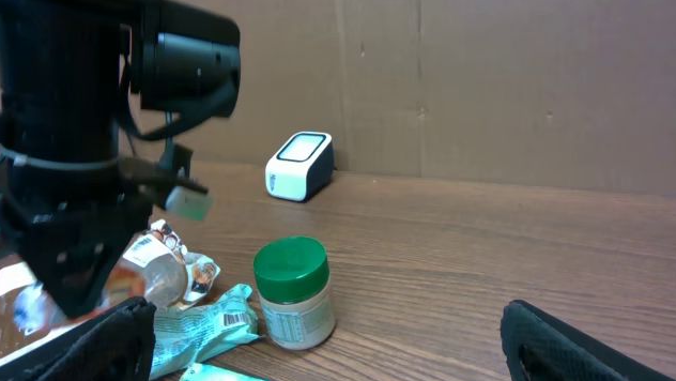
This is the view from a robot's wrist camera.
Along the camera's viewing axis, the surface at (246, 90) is 74.5 cm out.
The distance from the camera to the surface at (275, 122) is 74.3 cm.
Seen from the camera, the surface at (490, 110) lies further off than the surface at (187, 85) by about 33.5 cm.
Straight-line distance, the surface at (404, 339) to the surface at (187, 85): 27.6 cm.
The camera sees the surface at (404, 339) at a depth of 31.8 cm.
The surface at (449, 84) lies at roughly 56.2 cm from the camera.
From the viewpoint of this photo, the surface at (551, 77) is 49.9 cm away.
